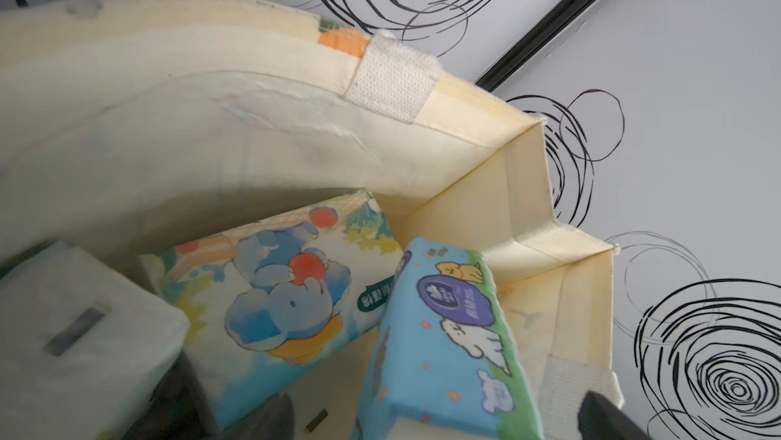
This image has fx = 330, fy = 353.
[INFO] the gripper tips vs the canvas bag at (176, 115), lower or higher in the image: lower
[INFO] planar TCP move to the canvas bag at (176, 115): left by 3.6 inches, up by 2.6 inches
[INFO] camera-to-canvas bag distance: 4.4 inches
